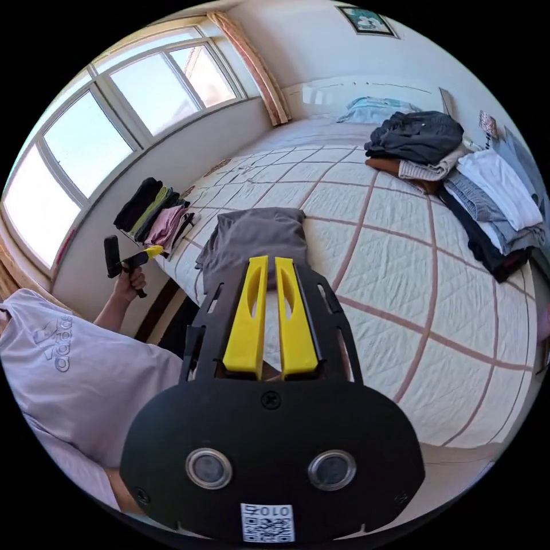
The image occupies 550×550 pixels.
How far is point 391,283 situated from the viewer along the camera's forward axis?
254 millimetres

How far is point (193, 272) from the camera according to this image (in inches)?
19.46

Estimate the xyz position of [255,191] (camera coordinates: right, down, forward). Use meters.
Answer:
(-0.088, -0.379, 0.617)

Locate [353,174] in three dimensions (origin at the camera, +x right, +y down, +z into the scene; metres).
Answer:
(0.280, -0.382, 0.465)

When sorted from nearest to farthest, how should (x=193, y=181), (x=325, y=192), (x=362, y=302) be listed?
1. (x=362, y=302)
2. (x=325, y=192)
3. (x=193, y=181)

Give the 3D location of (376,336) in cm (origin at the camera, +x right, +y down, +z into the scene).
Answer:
(16.7, 9.1, 22.7)

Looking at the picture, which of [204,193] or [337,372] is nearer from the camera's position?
[337,372]

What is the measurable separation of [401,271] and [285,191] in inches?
18.22

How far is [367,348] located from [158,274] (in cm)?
169.3

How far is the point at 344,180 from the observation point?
0.46 m

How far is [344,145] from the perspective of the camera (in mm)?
636

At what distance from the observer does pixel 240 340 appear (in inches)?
2.69

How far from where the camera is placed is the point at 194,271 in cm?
49.3

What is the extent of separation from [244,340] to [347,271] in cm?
28.3

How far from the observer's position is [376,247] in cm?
30.2

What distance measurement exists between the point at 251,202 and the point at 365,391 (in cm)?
64.0

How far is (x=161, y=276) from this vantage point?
1.34 metres

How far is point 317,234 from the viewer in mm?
372

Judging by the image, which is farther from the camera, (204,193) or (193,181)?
(193,181)

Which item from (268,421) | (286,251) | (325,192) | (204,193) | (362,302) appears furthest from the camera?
(204,193)

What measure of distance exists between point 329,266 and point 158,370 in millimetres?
498

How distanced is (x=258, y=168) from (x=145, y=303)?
1.58m

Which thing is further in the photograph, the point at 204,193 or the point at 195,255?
the point at 204,193
